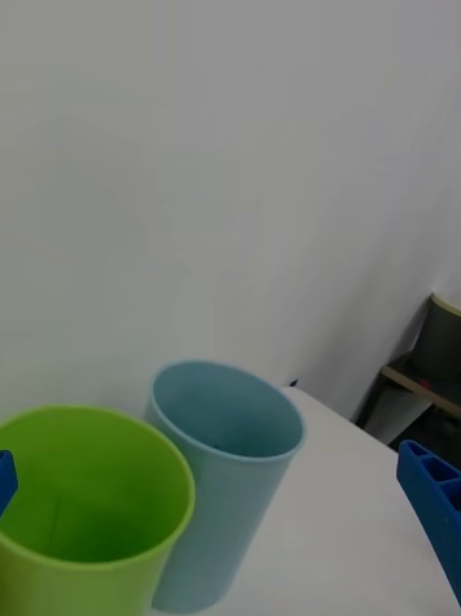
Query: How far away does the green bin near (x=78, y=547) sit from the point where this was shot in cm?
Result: Somewhere near 48.4 centimetres.
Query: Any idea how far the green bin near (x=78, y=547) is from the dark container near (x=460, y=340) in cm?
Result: About 141.7 centimetres.
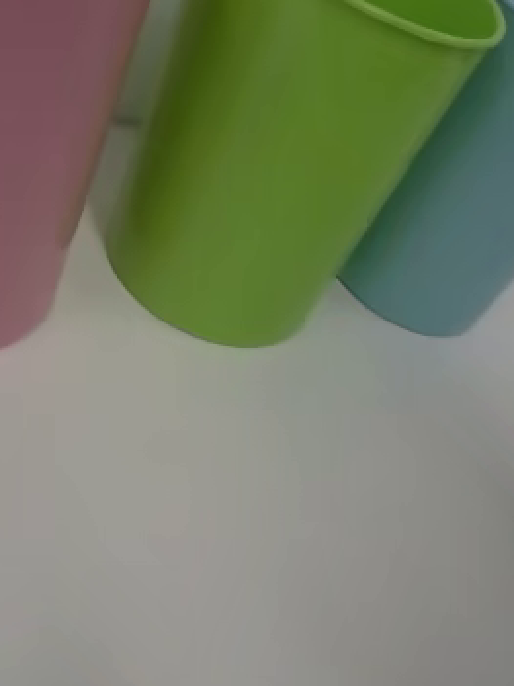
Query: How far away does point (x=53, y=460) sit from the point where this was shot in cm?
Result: Somewhere near 39.0 centimetres.
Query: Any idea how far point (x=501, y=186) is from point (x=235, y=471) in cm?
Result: About 25.1 centimetres.
